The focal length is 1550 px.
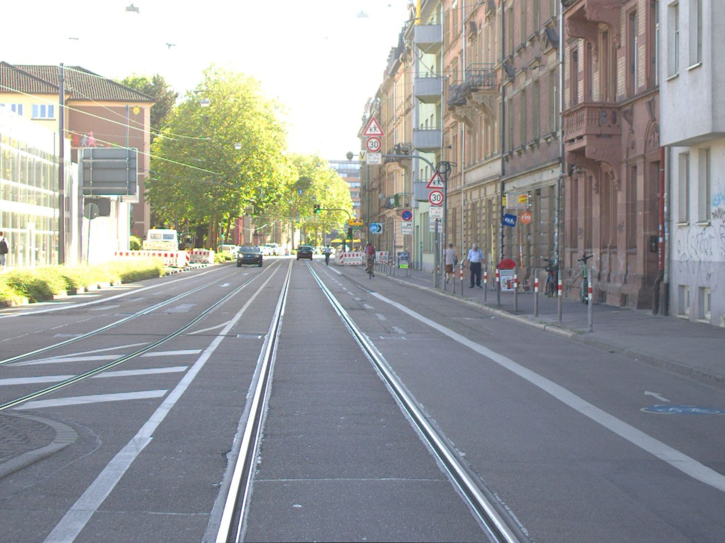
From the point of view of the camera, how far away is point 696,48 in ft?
94.8

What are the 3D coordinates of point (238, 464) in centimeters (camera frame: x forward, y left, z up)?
(1056, 84, -130)

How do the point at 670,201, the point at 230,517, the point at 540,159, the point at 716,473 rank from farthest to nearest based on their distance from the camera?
the point at 540,159, the point at 670,201, the point at 716,473, the point at 230,517

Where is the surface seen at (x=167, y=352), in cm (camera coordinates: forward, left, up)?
(2021, 254, -105)

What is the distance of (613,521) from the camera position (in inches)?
341

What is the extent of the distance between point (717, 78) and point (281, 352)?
1067 cm

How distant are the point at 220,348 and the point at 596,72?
2359cm

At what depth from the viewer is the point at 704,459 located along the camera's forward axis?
451 inches

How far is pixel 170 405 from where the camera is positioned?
1408 centimetres

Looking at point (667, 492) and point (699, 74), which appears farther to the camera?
point (699, 74)

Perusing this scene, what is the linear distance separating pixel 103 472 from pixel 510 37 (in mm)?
52272

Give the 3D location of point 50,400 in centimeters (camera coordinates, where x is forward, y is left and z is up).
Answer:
(1452, 293, -120)

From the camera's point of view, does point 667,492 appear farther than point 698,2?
No

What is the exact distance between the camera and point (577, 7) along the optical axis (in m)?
45.1

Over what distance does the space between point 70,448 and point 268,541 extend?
363 centimetres

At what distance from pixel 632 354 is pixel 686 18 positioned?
1048 centimetres

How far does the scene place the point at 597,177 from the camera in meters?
42.2

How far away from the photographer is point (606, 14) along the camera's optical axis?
122ft

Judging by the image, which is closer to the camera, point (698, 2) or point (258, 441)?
point (258, 441)

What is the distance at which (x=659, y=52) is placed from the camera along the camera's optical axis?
34.8 m

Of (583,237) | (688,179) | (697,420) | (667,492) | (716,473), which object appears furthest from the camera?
(583,237)

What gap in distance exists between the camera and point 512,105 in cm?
6027

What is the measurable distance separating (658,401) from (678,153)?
704 inches
